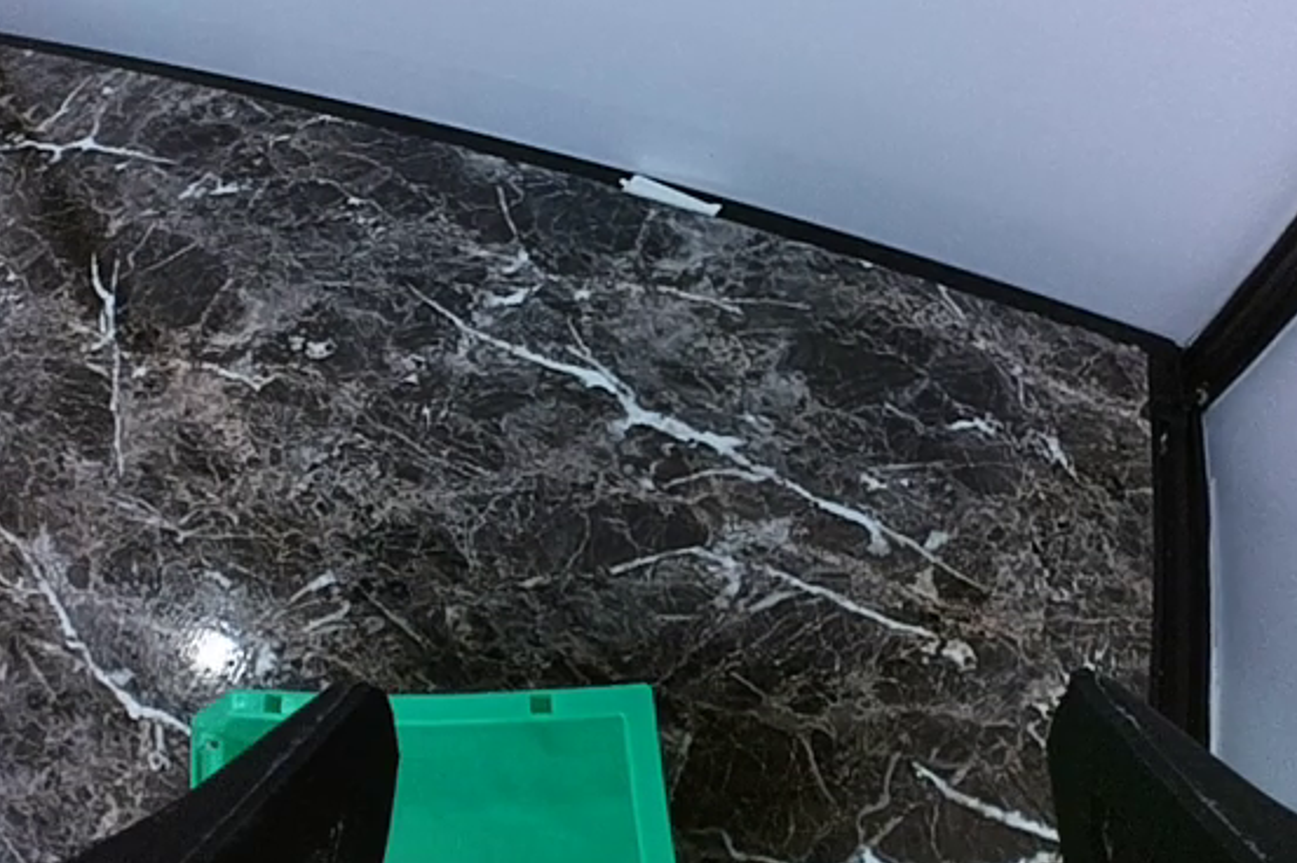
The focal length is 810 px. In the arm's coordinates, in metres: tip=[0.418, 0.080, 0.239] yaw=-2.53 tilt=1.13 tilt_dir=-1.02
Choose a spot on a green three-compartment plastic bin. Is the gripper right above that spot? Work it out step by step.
Green three-compartment plastic bin: pixel (531, 791)
Spot straight below the gripper: (653, 816)
Gap right in the picture ≈ -0.042 m
Gap up in the picture ≈ 0.013 m
Picture right, in the arm's axes = (cos(yaw), sin(yaw)) = (cos(-2.53), sin(-2.53)) = (-0.819, -0.574)
Picture up, in the arm's axes = (-sin(yaw), cos(yaw)) = (0.574, -0.819)
Move = gap right · picture right + gap up · picture up = -0.042 · (-0.819, -0.574) + 0.013 · (0.574, -0.819) = (0.042, 0.013) m
Target = tip + move = (0.418, 0.080) + (0.042, 0.013) = (0.460, 0.093) m
Length of the move = √(0.042² + 0.013²) = 0.044 m
Lined up (within 0.02 m)? 0.044 ≥ 0.02, so no
